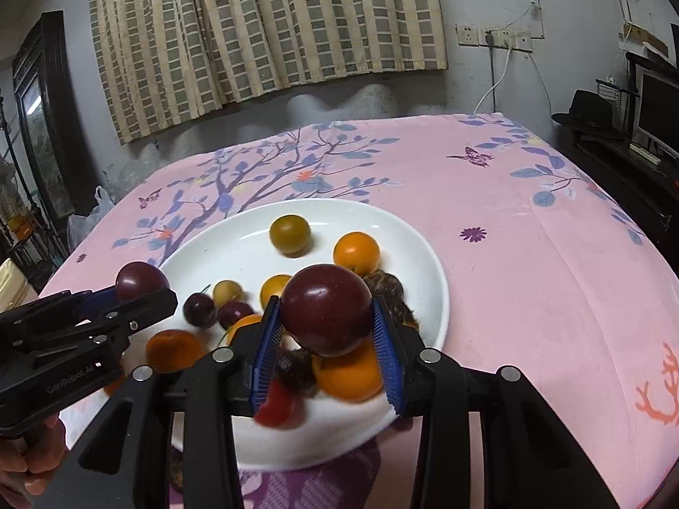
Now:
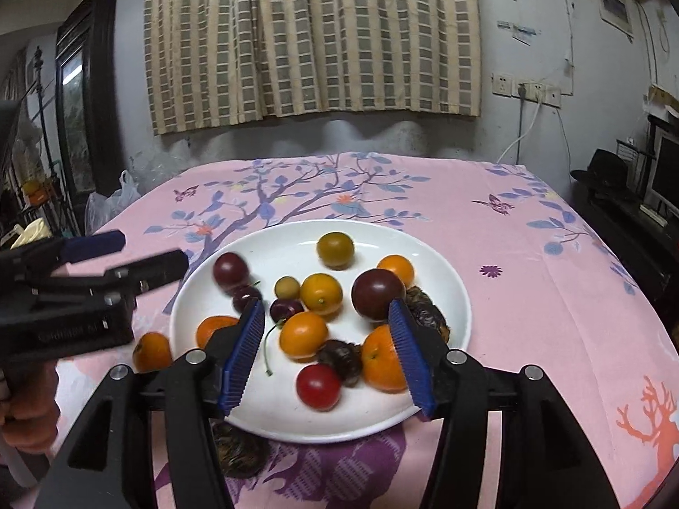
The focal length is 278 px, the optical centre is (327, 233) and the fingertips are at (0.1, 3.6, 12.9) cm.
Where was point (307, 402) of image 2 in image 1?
[260, 421]
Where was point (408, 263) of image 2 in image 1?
[371, 240]
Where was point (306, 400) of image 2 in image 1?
[258, 418]
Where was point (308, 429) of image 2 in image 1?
[267, 450]
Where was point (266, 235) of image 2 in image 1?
[218, 231]
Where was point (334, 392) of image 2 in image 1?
[285, 409]
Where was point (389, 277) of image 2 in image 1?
[329, 276]
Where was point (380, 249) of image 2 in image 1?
[341, 226]
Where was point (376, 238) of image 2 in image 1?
[336, 215]
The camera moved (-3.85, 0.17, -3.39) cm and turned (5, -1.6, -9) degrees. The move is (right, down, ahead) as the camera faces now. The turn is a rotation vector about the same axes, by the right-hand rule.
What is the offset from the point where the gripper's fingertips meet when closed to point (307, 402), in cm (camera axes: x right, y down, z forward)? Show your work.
In image 1: (260, 421)
Lens distortion: too large to triangulate
Depth: about 15.1 cm
Right of the camera: about -1.3 cm
Down from the camera: about 10.6 cm
Offset = (right, down, depth) - fingertips = (-1.3, 10.6, 15.1) - (0.1, 3.6, 12.9) = (-1.4, 7.0, 2.2) cm
Between the fingers? no
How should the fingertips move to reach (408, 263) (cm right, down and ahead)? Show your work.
In image 1: (371, 240)
Lens distortion: too large to triangulate
Depth: about 24.3 cm
Right of the camera: about 7.3 cm
Down from the camera: about 2.7 cm
Offset = (right, down, depth) - fingertips = (7.3, 2.7, 24.3) - (0.1, 3.6, 12.9) = (7.2, -0.9, 11.4) cm
Between the fingers? no
